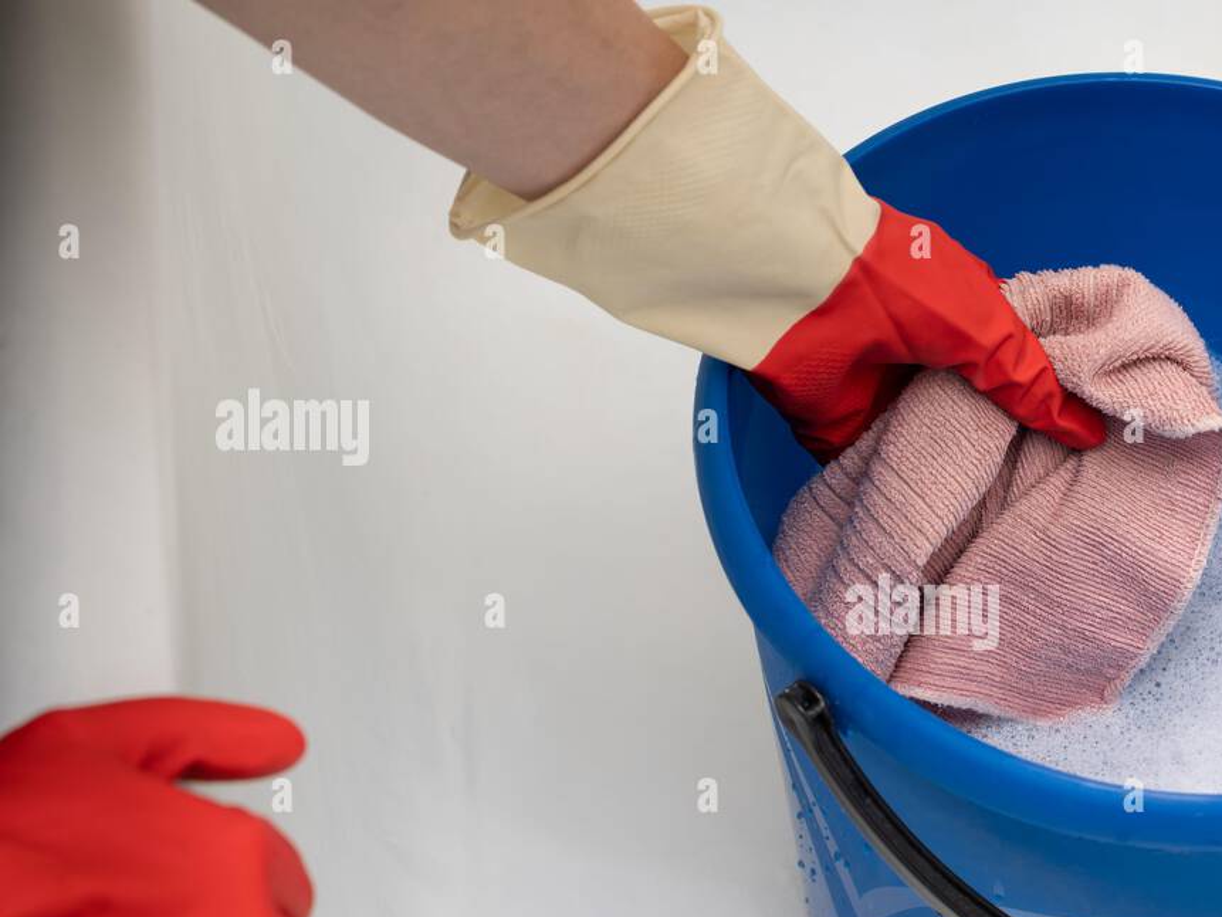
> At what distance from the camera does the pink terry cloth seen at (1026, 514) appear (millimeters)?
Approximately 922 mm.
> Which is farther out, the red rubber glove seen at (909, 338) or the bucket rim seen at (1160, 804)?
The red rubber glove.
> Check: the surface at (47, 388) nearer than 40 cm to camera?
No.
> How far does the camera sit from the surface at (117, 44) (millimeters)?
Approximately 888 mm.
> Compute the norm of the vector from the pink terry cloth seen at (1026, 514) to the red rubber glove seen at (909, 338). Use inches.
Approximately 3.0 in.
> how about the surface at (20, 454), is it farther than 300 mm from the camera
Yes.
